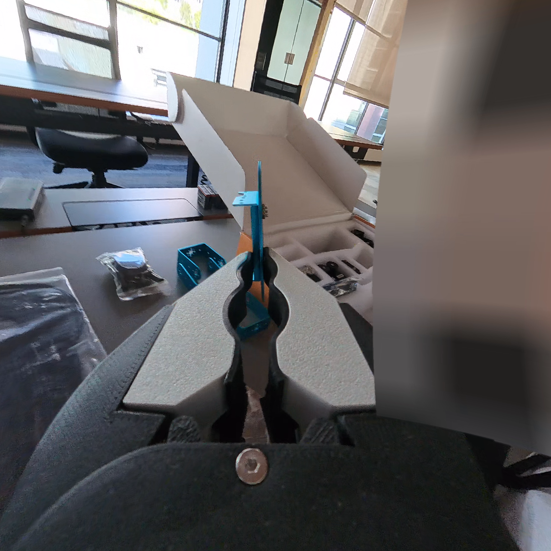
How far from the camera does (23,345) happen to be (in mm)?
264

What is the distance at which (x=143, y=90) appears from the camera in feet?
4.810

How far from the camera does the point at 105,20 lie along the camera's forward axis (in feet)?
8.011

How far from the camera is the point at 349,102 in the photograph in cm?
501.8

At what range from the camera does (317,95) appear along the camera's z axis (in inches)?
179.44

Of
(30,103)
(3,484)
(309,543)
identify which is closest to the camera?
(309,543)

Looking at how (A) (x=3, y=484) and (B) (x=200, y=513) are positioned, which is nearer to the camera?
(B) (x=200, y=513)

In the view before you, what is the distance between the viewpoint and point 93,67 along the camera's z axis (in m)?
1.548

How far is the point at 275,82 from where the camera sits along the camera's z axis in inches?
96.04

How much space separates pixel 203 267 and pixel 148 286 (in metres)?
0.107

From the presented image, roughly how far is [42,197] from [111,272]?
0.283m

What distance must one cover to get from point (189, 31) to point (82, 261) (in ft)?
12.266

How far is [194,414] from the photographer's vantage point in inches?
2.56

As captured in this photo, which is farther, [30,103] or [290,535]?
[30,103]

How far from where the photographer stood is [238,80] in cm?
314.6

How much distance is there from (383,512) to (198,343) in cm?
5.6

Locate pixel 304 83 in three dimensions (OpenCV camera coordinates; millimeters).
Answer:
(347, -2437, 3488)

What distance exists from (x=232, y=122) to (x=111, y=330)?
508mm

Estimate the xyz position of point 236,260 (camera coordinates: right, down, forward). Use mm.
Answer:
(-18, -7, 122)

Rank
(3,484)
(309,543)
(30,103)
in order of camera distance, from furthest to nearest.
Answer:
(30,103)
(3,484)
(309,543)

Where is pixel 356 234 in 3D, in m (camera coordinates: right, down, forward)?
(0.169, -0.088, 0.588)

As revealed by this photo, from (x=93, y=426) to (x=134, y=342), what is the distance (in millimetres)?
25
